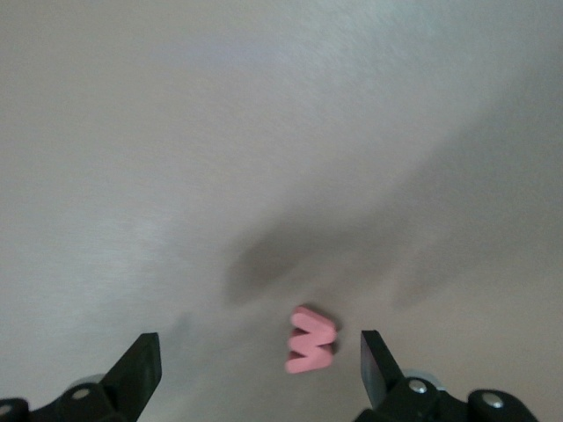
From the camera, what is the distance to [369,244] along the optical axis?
18.1 centimetres

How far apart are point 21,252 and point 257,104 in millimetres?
160

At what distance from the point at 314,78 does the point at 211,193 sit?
7.9cm

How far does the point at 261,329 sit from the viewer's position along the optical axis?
0.193 metres

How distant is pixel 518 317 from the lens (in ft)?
0.600

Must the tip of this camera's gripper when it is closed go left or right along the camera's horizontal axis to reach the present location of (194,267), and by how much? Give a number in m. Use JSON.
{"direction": "left", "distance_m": 0.039}

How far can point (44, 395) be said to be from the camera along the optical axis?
0.209 metres

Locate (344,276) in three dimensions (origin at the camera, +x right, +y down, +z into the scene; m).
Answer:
(0.033, 0.035, 0.185)

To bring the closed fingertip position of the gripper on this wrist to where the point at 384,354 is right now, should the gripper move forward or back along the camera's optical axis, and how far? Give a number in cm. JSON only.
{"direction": "back", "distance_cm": 3.9}

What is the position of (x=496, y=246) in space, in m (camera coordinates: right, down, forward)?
(0.112, 0.018, 0.177)

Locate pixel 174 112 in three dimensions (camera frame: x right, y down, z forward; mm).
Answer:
(-57, -52, 177)

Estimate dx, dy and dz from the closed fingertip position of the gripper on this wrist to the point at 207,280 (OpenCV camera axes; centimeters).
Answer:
(-3.2, -2.1, 2.7)

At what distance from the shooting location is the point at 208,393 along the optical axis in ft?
0.661

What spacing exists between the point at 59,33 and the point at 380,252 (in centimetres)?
20.2

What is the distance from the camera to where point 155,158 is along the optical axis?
181 millimetres

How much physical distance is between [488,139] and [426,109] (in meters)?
0.035

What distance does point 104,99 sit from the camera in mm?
178

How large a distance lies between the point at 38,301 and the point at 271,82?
184 millimetres

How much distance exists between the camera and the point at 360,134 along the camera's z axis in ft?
0.566

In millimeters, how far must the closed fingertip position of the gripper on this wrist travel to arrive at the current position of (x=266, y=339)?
33

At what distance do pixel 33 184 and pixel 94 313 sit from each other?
3.18 inches

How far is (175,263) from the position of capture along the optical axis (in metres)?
0.190
